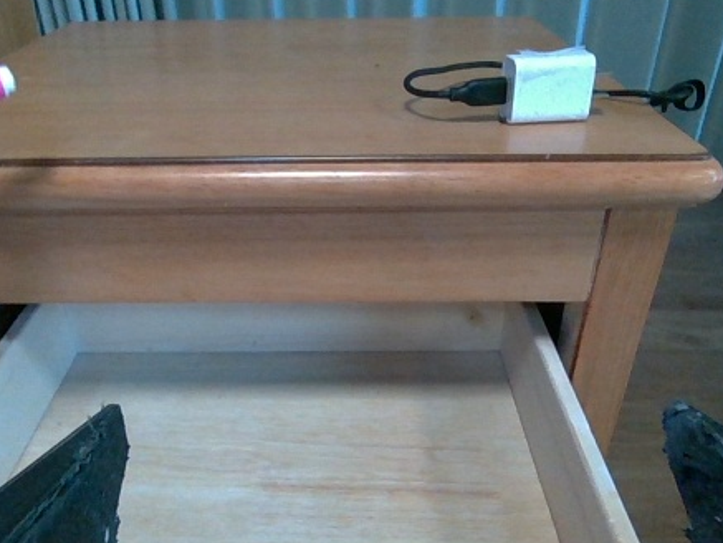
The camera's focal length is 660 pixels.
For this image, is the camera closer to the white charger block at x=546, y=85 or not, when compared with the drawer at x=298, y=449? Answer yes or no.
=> yes
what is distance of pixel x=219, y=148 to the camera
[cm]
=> Around 34.7 centimetres.
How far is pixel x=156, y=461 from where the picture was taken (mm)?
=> About 418 millimetres.
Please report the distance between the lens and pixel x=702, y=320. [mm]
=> Looks like 1027 millimetres.
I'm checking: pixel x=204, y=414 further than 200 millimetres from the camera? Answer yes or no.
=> yes
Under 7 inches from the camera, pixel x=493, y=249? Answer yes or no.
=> no
